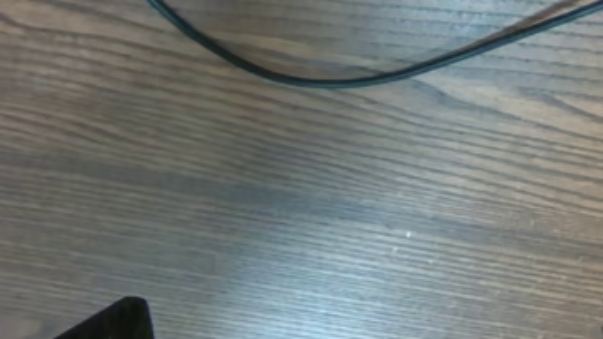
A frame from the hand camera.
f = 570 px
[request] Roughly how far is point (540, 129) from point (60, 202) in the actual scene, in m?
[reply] 0.238 meters
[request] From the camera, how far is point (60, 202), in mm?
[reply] 300 millimeters
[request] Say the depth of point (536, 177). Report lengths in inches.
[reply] 11.0 inches
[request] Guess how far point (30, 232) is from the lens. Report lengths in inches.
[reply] 12.0 inches
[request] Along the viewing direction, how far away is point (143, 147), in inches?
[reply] 11.3 inches
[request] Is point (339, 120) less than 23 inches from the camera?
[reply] yes
